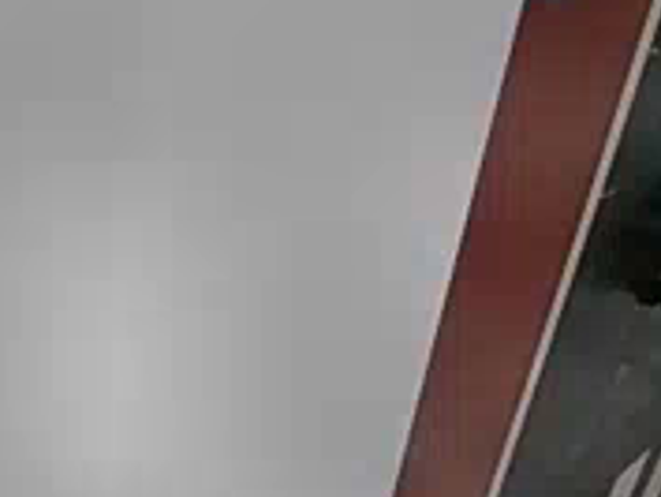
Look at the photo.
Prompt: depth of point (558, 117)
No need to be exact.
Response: Somewhere near 2.5 m.

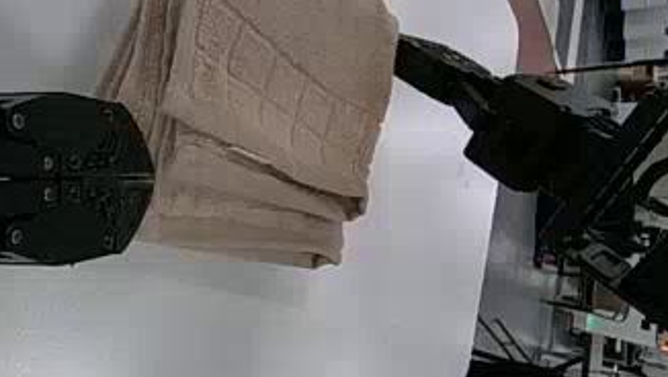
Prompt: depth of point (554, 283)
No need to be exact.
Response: Somewhere near 4.7 m.

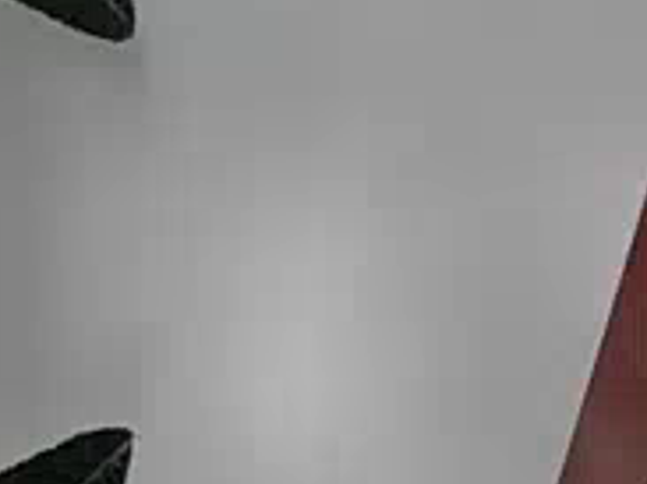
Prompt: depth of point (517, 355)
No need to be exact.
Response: Somewhere near 0.4 m.

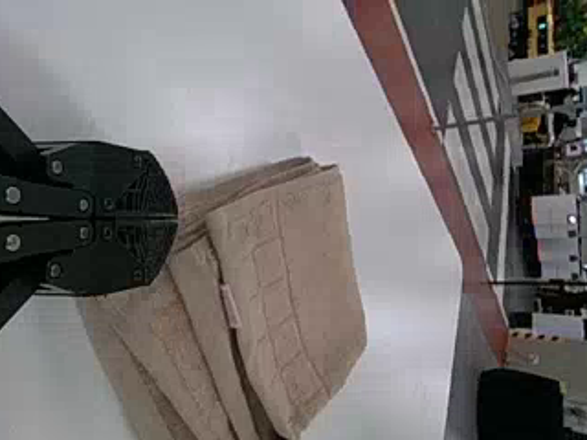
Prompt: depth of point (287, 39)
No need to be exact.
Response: Somewhere near 0.4 m.

